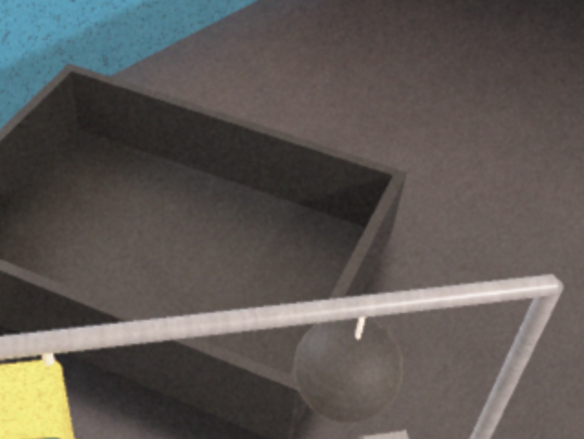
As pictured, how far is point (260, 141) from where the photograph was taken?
0.66m

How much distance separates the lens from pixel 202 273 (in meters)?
0.63

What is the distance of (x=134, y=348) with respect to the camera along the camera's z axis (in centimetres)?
53.4

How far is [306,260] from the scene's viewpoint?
646 millimetres

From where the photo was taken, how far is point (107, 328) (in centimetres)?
28.8

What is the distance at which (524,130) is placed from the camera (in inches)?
30.80
